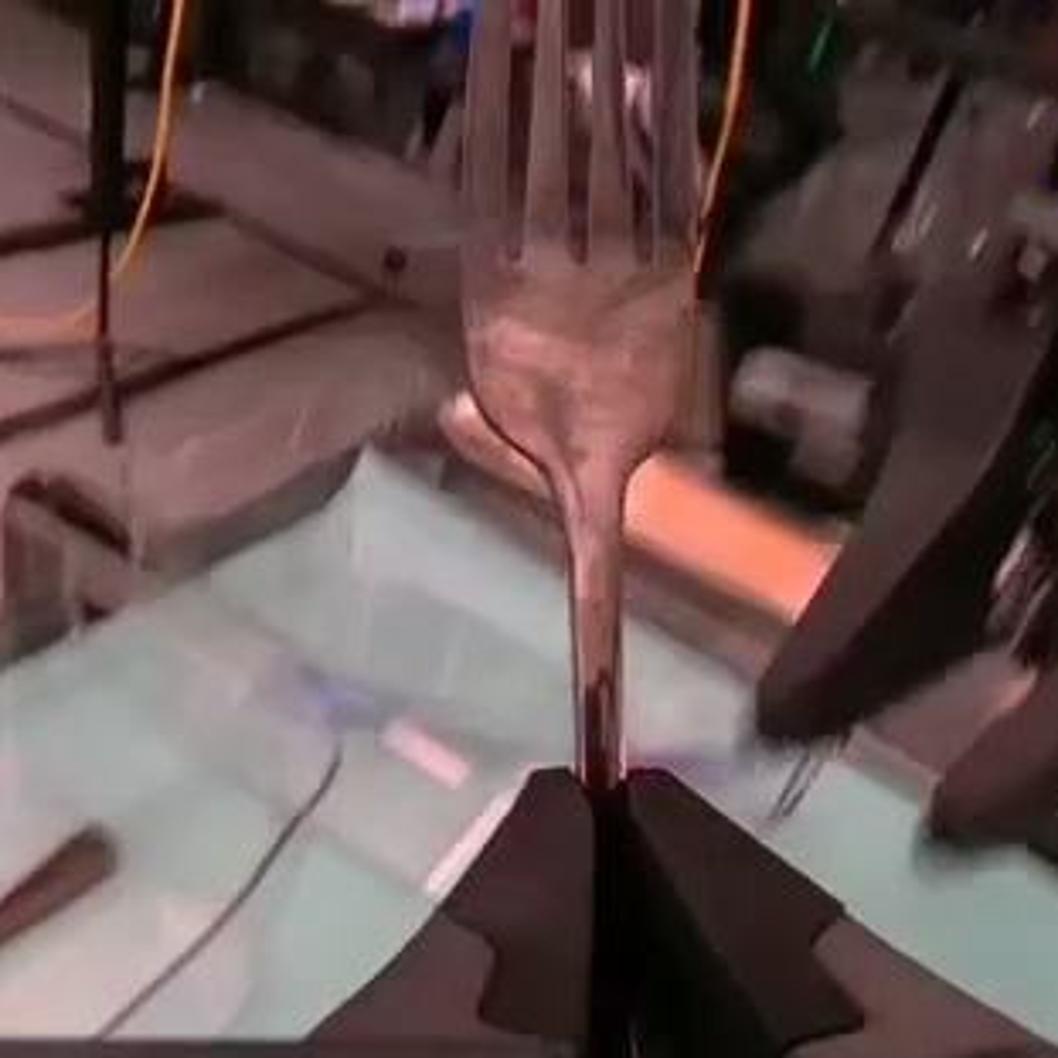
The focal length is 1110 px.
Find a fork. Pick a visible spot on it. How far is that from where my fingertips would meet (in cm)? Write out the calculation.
Where the fingertips would meet: at (596, 816), depth ≈ 11.0 cm
Fork: at (576, 253), depth ≈ 11.4 cm
Ahead = object depth − fingertip depth = 11.4 − 11.0 = 0.4 cm
Right of the fingertips ≈ -0.2 cm
Down from the fingertips ≈ -5.8 cm
Total distance = √(ahead² + right² + down²) = √(0.4² + (-0.2)² + (-5.8)²) = 5.8 cm
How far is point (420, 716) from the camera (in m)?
0.47
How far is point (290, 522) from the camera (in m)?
0.55
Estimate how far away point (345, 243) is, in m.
3.12
